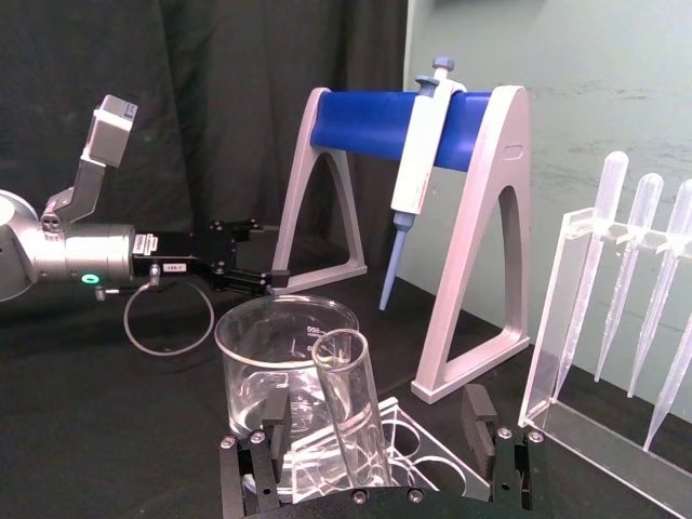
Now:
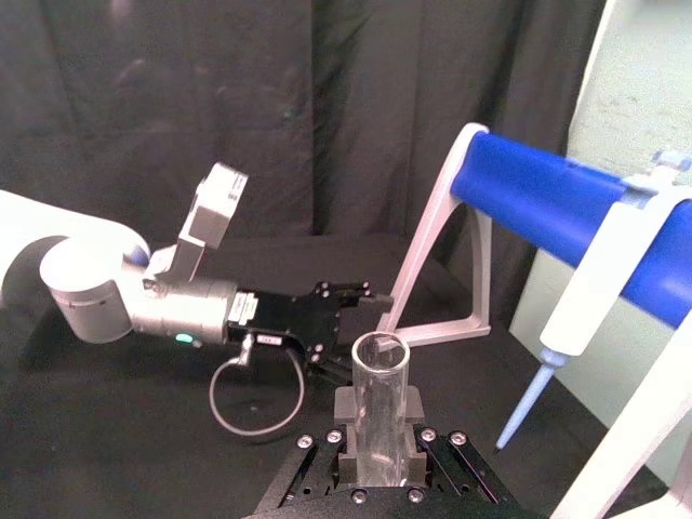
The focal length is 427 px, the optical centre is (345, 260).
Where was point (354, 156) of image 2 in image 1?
[223, 152]
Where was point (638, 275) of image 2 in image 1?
[442, 148]
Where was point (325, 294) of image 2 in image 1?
[219, 228]
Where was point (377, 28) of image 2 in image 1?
[226, 35]
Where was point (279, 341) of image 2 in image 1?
[184, 266]
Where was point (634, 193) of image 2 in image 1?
[424, 85]
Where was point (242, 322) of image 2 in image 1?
[147, 253]
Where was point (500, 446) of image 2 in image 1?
[381, 308]
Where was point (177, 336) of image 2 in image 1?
[83, 278]
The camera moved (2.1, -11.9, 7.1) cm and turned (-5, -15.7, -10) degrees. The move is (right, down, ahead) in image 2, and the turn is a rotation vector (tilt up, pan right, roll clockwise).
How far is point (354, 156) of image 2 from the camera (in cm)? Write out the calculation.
Match in image 1: (223, 152)
Lens distortion: small
Without the rotation = (223, 152) rotated by (5, 15.7, 10) degrees = (365, 106)
Disparity in y = 106 - 156 = -50 px
Pixels from centre = 106 - 260 = -154 px
Depth = (focal length * move down - pixels from centre * move ahead) / disparity = (427 * (-11.9) - (-154) * 7.1) / (-50) = (-5081.3 - (-1093.4)) / (-50) = -3987.9 / (-50) = 79.8 cm
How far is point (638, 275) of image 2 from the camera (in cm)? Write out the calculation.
Match in image 1: (442, 148)
Lens distortion: small
Without the rotation = (442, 148) rotated by (5, 15.7, 10) degrees = (607, 124)
Disparity in y = 124 - 275 = -151 px
Pixels from centre = 124 - 260 = -136 px
Depth = (focal length * move down - pixels from centre * move ahead) / disparity = (427 * (-11.9) - (-136) * 7.1) / (-151) = (-5081.3 - (-965.6)) / (-151) = -4115.7 / (-151) = 27.3 cm
